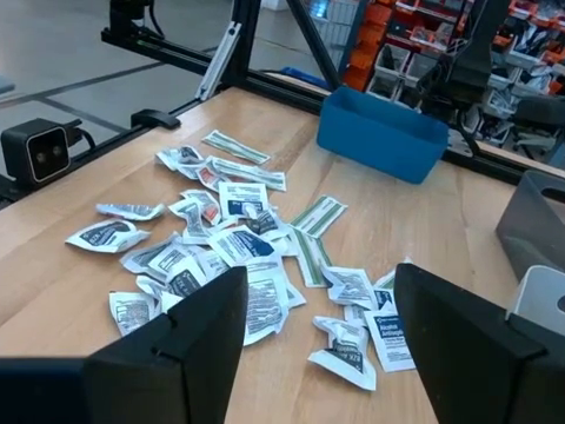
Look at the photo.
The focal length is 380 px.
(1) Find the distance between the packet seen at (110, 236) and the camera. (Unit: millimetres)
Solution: 316 millimetres.
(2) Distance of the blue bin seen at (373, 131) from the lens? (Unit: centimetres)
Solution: 53.4 centimetres.
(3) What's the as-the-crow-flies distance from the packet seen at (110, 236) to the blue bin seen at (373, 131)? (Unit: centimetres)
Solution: 37.3 centimetres.
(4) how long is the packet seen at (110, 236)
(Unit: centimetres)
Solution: 6.1 centimetres.
